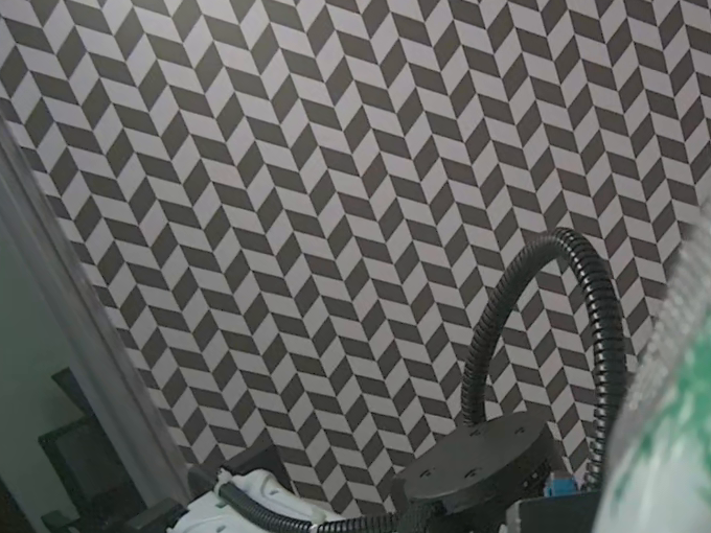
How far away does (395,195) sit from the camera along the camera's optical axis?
67.1 cm

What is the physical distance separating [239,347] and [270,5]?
0.291 m

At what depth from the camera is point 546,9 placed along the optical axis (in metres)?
0.605

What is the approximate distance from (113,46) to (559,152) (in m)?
0.384

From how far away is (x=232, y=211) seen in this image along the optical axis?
710 millimetres

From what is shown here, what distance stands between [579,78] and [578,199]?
0.101 meters

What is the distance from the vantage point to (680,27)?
1.901 feet

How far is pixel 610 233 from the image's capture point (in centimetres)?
63.1

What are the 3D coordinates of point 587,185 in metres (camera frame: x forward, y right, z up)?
(0.627, 0.215, 0.072)

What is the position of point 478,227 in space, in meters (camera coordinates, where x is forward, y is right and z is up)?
(0.659, 0.119, 0.034)

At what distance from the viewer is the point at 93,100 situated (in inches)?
28.14

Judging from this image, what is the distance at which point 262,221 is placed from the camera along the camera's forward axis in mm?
705

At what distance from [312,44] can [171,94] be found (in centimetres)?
12.8

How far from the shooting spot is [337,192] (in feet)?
2.242

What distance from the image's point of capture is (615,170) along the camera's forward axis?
24.33 inches

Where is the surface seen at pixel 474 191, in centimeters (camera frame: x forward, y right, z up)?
(65.4, 11.4, 6.4)

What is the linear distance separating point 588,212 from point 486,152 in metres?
0.107
